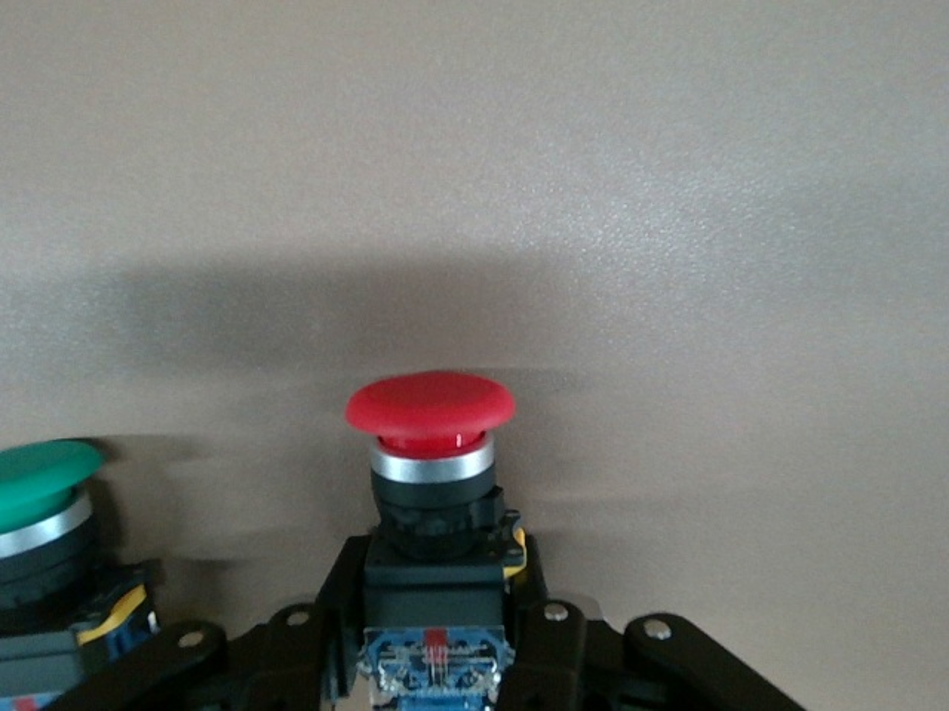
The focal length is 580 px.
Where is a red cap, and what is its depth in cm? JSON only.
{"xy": [436, 414], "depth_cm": 12.9}
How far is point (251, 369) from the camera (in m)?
0.15
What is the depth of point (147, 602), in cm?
15.8
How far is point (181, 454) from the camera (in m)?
0.16
